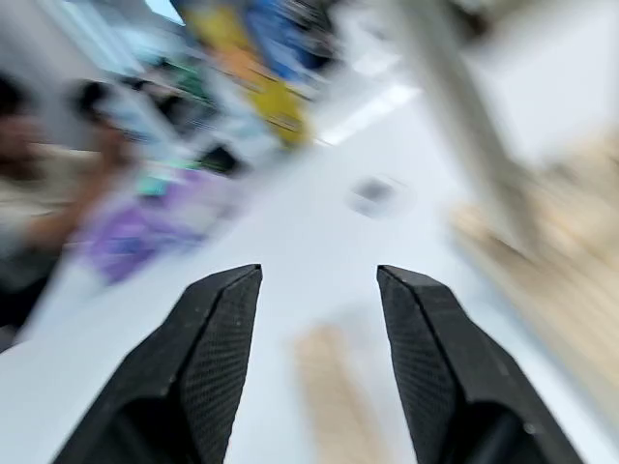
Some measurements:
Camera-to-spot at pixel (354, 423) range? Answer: Estimated at 16.3 cm.
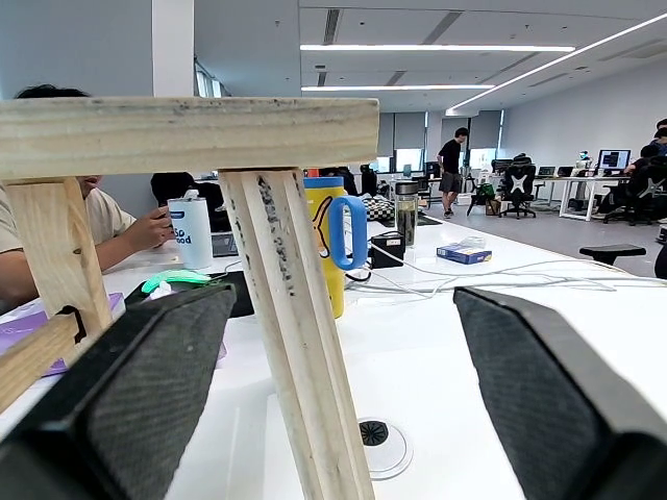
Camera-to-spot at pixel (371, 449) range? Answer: Estimated at 24.2 cm.
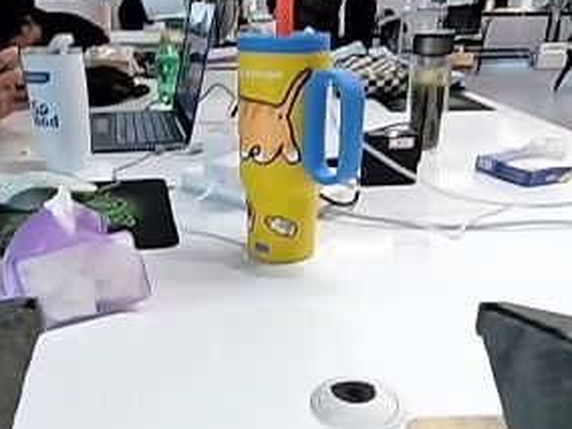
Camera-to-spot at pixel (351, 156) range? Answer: Estimated at 52.8 cm.
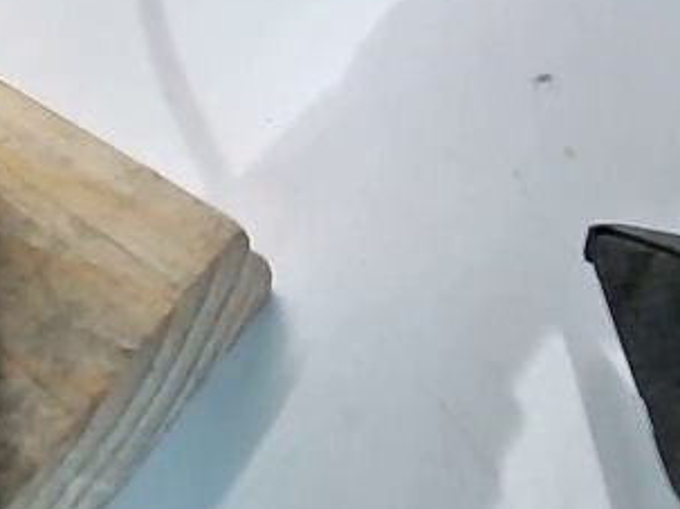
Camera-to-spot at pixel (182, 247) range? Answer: Estimated at 9.4 cm.
